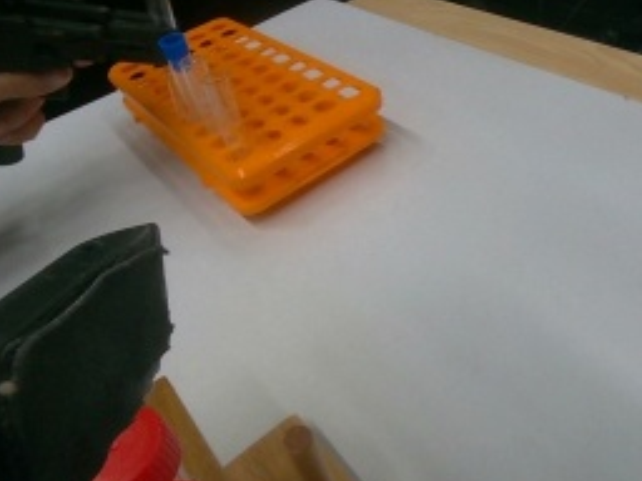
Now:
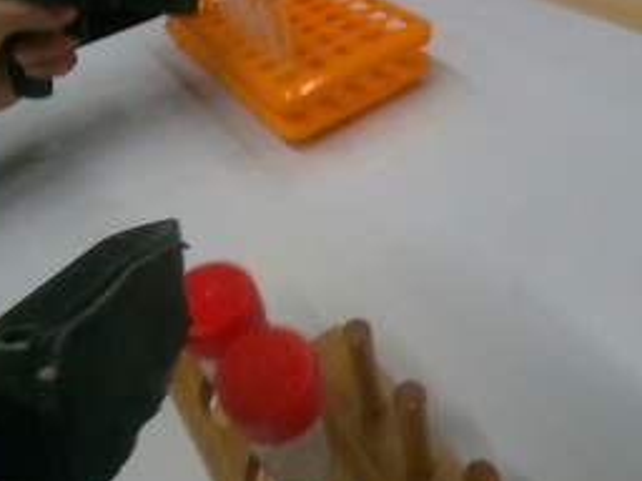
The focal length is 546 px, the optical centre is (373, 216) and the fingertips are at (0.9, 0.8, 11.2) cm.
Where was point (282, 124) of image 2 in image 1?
[238, 199]
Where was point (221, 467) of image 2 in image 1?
out of view
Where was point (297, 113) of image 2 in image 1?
[253, 188]
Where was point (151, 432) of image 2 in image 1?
out of view
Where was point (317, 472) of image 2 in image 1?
out of view
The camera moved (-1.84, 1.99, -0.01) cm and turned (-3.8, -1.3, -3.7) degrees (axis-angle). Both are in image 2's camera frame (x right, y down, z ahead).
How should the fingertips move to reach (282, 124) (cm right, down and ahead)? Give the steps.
Same point in image 1: (238, 199)
Lens distortion: small
Corrected for the turn = (238, 199) rotated by (3.8, 1.3, 3.7) degrees = (253, 155)
Parallax in y = 155 - 124 = 31 px
Pixels from centre = 155 - 216 = -61 px
Depth = (focal length × move down - pixels from centre × move ahead) / parallax = (546 × 1.99 - (-61) × (-0.01)) / 31 = (1086.54 - 0.61) / 31 = 1085.93 / 31 = 35.0 cm
Right of the camera = (x - centre x) × depth / focal length = (282 - 373) × 35.0 / 546 = -5.8 cm
Down from the camera = (y - centre y) × depth / focal length = (124 - 216) × 35.0 / 546 = -5.9 cm
Offset = (right, down, depth) - fingertips = (-5.8, -5.9, 35.0) - (0.9, 0.8, 11.2) = (-6.7, -6.7, 23.8) cm
Between the fingers? no
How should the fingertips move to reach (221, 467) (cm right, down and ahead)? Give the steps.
Same point in image 1: out of view, so can't triangulate
Depth ≈ 14.0 cm
Right of the camera = (x - centre x) × depth / focal length = (221 - 373) × 14.0 / 546 = -3.9 cm
Down from the camera = (y - centre y) × depth / focal length = (467 - 216) × 14.0 / 546 = 6.4 cm
Offset = (right, down, depth) - fingertips = (-3.9, 6.4, 14.0) - (0.9, 0.8, 11.2) = (-4.8, 5.6, 2.8) cm
Between the fingers? no
